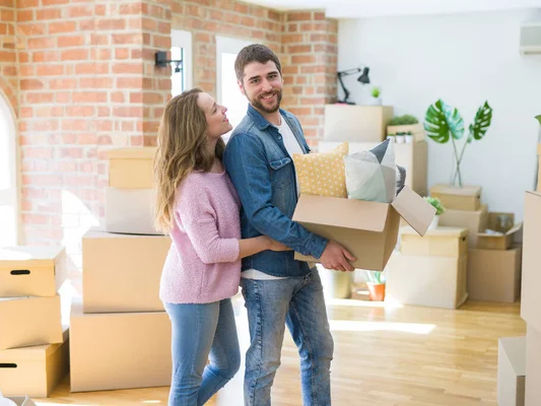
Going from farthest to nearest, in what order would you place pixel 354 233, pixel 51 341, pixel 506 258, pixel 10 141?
1. pixel 506 258
2. pixel 10 141
3. pixel 51 341
4. pixel 354 233

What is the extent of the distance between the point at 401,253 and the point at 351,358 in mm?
1458

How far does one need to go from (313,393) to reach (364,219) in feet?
2.36

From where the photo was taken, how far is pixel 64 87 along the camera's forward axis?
14.9ft

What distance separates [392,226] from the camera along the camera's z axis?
2.44 metres

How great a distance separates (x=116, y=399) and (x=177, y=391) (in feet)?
3.76

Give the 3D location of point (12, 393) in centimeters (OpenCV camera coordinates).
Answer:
(-122, 90, 355)

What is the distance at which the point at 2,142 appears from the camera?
15.2 ft

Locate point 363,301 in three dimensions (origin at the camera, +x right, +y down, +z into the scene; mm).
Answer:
(671, 711, 5431)

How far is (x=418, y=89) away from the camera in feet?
20.5

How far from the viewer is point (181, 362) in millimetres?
2460

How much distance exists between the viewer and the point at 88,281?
11.6 ft

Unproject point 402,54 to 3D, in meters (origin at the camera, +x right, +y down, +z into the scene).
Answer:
(1.09, -1.23, 6.27)

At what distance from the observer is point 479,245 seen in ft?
18.4

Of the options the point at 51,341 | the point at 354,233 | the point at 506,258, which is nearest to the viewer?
the point at 354,233

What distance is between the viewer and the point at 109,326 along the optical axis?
3.57 meters

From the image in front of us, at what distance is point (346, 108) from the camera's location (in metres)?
5.93

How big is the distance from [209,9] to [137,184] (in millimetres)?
2213

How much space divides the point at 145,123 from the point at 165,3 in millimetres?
744

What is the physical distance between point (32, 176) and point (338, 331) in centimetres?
214

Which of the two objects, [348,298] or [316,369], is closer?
[316,369]

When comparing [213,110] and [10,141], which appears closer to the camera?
[213,110]

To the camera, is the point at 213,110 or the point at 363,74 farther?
the point at 363,74
